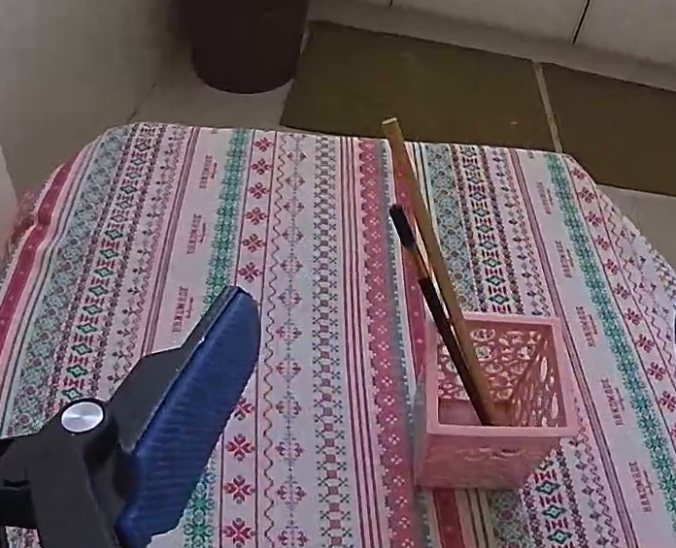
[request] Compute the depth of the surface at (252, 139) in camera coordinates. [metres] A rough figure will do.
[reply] 0.54 m
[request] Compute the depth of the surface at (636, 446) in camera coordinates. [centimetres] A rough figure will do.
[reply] 38 cm
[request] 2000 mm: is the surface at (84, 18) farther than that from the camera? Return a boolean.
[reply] False
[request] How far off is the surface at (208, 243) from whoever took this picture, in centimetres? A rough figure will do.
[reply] 47 cm
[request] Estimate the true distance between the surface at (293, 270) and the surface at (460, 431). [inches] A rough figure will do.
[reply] 8 in
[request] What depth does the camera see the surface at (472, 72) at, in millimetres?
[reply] 1140 mm
